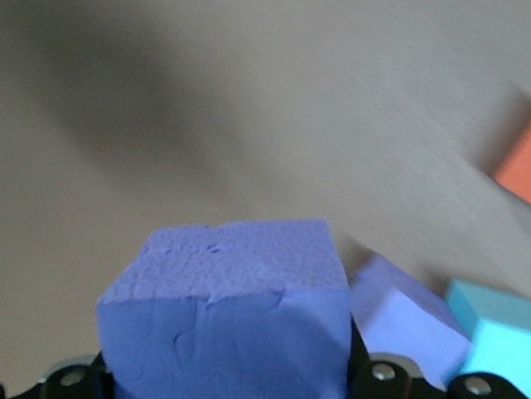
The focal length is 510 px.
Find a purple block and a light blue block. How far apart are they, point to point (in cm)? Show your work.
Purple block: pixel (224, 325), depth ≈ 11.5 cm
Light blue block: pixel (518, 345), depth ≈ 30.3 cm
Offset in the image plane ≈ 17.8 cm
Depth offset = 30.3 − 11.5 = 18.8 cm
Total distance = √(offset in the image plane² + depth offset²) = √(17.8² + 18.8²) = 25.9 cm
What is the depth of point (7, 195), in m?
0.36
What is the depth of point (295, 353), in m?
0.12
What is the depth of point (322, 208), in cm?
35.3
